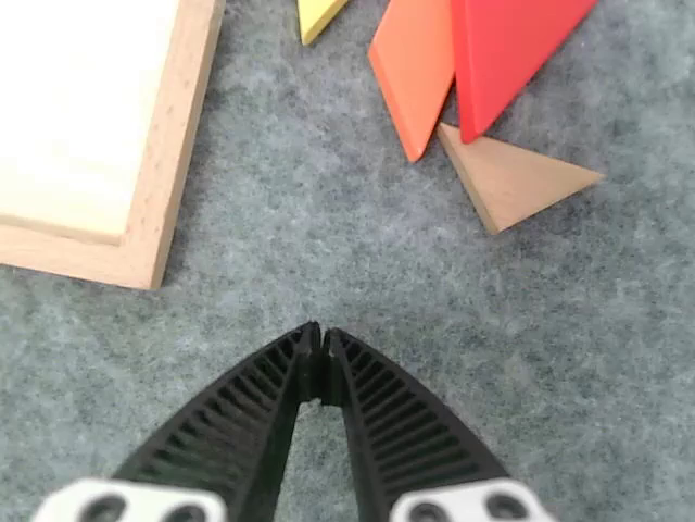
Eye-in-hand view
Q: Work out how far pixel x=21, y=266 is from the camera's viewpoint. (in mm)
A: 126 millimeters
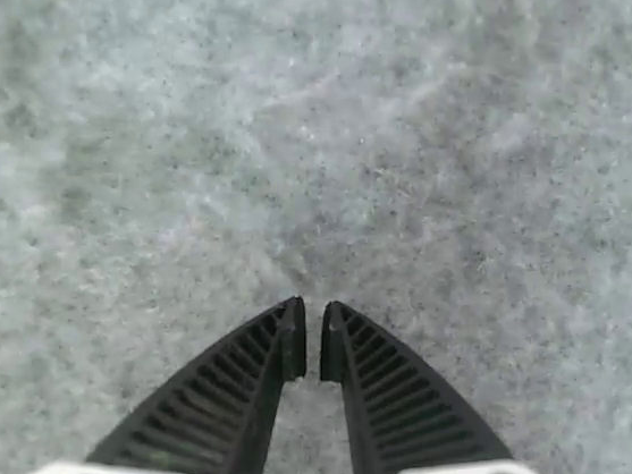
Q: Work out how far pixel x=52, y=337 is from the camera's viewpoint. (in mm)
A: 131 millimeters
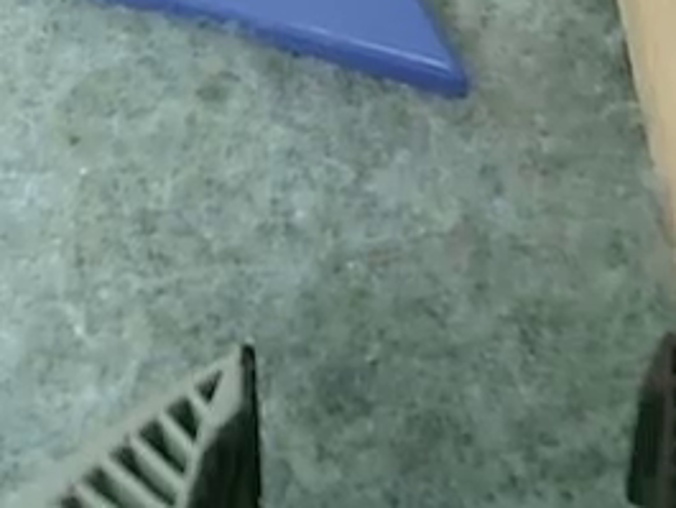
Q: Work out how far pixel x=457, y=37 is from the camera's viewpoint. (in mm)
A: 129 millimeters
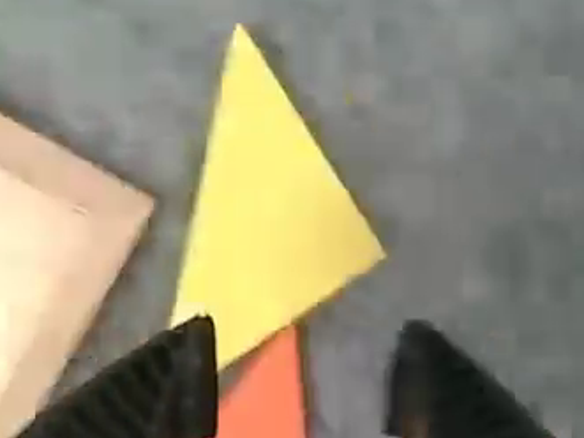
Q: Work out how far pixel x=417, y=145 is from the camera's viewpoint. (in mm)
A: 215 millimeters
